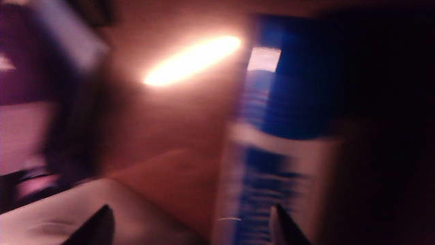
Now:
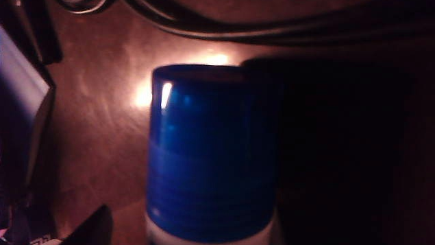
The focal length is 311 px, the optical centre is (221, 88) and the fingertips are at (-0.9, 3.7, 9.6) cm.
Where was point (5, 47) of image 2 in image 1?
[61, 12]
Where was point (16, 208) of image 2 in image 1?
[64, 155]
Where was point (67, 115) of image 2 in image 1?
[120, 73]
